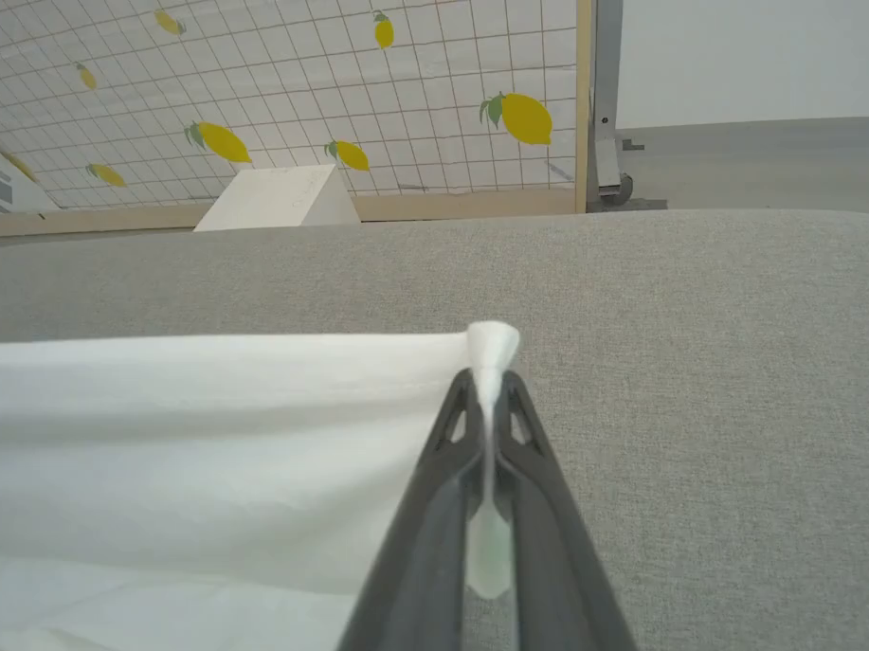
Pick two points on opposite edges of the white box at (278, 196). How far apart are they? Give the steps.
Actual span ≈ 25.4 cm
Edge pixels: (216, 200), (349, 193)
Apparent span = √((349 − 216)² + (200 − 193)²) = 133 px
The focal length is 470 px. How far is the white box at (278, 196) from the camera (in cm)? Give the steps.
Distance from the camera = focal length × actual span ÷ apparent span = 470 × 25.4 ÷ 133 = 89.8 cm
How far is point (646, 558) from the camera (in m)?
0.205
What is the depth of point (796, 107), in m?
0.846
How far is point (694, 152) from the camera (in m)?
1.000
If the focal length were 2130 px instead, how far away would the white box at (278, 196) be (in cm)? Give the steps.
Distance from the camera = focal length × actual span ÷ apparent span = 2130 × 25.4 ÷ 133 = 406.8 cm
